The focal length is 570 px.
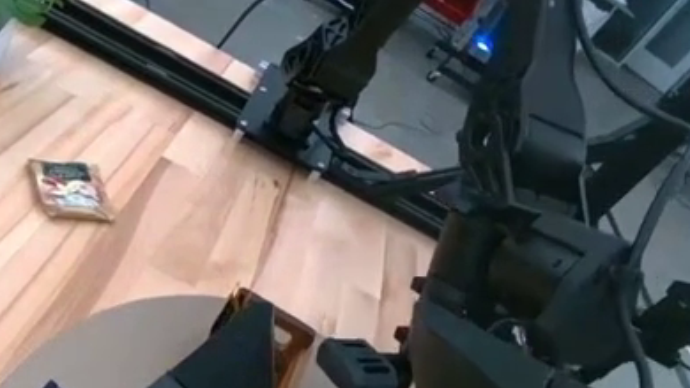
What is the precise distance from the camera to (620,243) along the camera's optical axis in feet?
1.05

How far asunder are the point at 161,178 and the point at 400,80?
3222mm

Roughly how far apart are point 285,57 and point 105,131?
23.8 centimetres

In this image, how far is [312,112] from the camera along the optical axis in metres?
0.70

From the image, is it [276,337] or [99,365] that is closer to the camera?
[99,365]

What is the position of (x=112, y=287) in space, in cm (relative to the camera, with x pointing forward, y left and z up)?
(44.6, 18.9, -7.6)

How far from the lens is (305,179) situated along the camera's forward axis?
715 millimetres

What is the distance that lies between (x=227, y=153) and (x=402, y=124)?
258.8 centimetres

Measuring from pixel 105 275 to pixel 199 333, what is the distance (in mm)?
91

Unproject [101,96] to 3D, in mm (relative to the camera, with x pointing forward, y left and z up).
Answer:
(624, 272, 109)

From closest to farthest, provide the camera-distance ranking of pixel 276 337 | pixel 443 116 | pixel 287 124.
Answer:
pixel 276 337 → pixel 287 124 → pixel 443 116

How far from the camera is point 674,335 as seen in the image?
827mm

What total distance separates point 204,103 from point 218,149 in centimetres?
7.6

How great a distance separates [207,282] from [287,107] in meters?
0.27

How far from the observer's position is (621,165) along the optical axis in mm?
688

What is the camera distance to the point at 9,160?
48.8cm

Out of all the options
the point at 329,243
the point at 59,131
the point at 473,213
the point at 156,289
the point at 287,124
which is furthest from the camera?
the point at 287,124

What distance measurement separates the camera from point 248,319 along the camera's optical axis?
0.307ft

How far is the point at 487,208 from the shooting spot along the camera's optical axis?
36.6 centimetres

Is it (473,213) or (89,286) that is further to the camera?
(89,286)

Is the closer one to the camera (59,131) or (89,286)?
(89,286)

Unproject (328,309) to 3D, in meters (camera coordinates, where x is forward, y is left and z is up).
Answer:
(0.563, 0.018, -0.114)

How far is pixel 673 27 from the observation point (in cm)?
498.4
